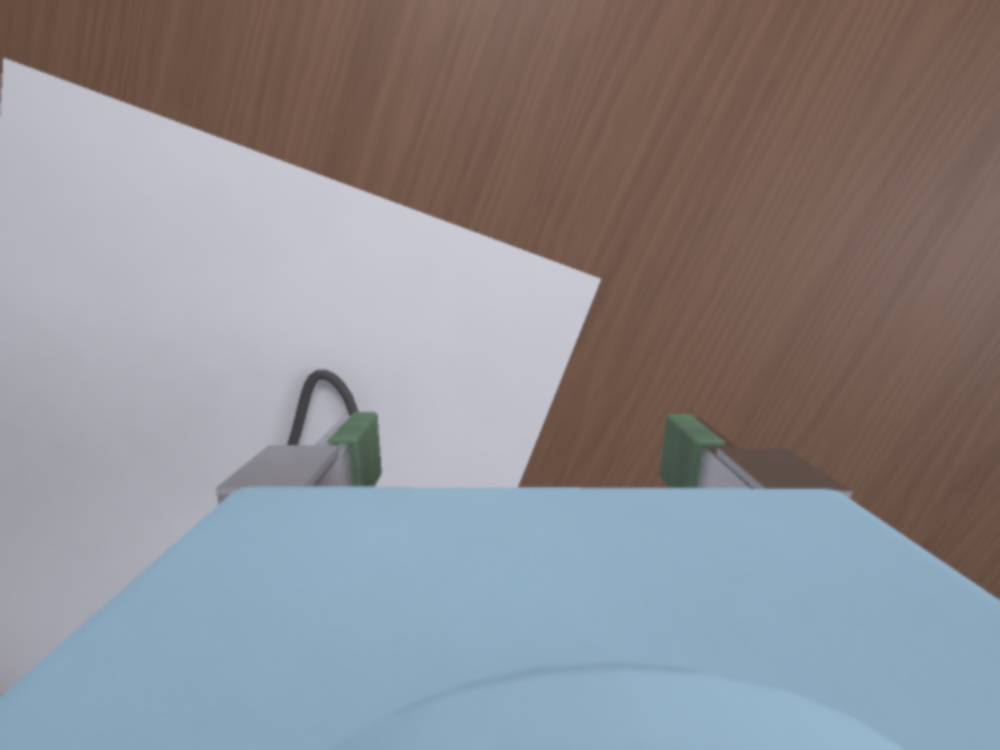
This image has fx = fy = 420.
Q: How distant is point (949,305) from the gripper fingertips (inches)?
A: It's 11.3 inches.
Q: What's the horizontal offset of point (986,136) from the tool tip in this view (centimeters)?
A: My estimate is 25.9 centimeters right.
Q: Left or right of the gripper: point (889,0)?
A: Should be right.
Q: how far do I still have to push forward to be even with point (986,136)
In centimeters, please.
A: Something like 10.8 centimeters.
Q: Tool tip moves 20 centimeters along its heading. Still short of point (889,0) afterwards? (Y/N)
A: N.
